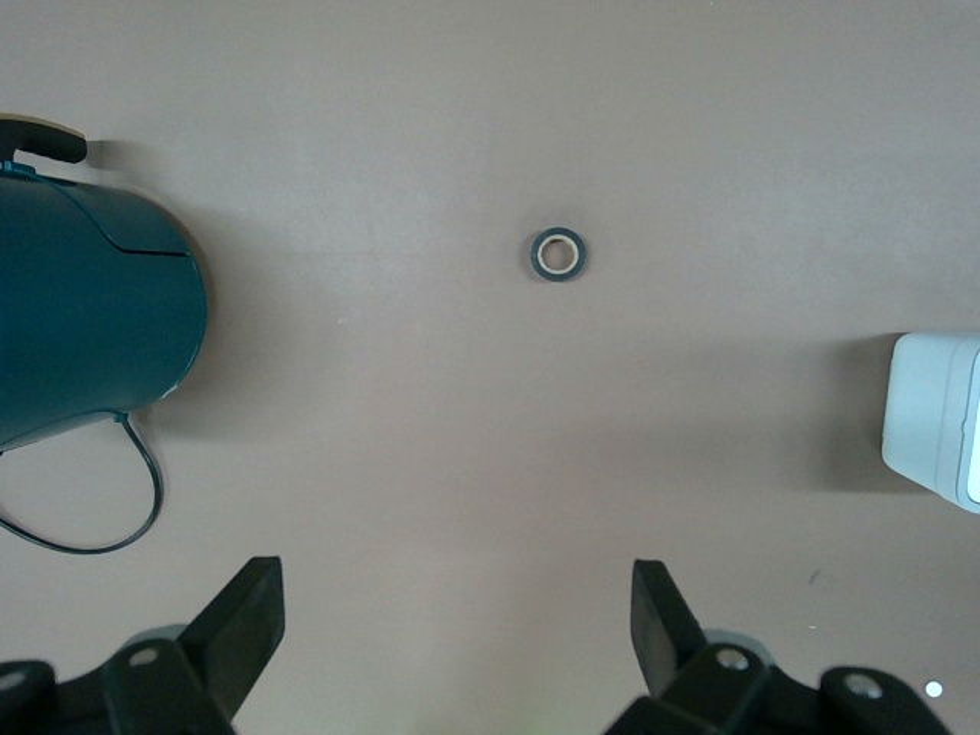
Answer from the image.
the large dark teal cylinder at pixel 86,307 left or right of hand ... Left
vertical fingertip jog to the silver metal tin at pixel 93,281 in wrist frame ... Silver metal tin not found
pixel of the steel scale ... Not in the image
